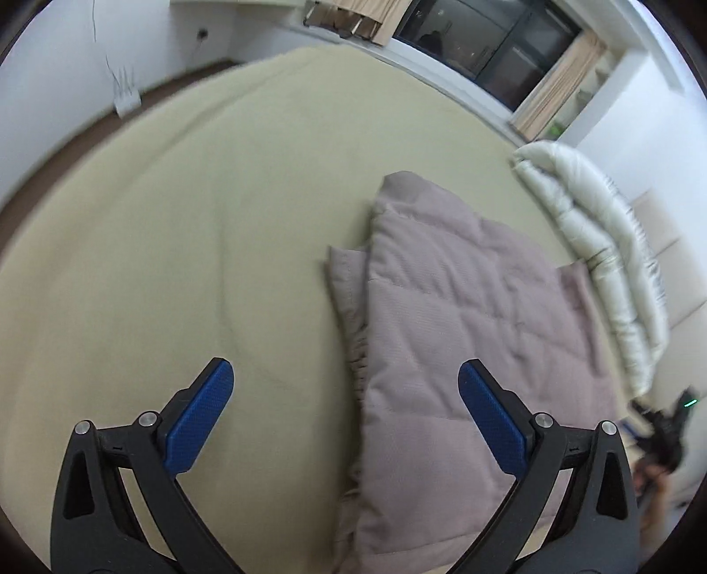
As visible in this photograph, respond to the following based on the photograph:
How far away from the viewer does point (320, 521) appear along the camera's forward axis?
0.349 feet

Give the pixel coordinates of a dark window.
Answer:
(480, 40)

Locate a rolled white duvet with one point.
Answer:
[605,265]

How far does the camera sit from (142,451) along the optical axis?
0.150 ft

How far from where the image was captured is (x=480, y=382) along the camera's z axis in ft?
0.293

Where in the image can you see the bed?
(155, 265)

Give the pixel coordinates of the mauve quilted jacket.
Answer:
(463, 335)

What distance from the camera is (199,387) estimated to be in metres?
0.083

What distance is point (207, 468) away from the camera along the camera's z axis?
0.101 m

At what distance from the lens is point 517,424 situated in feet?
0.207

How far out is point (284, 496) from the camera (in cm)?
10.9

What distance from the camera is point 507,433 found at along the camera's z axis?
0.214 feet
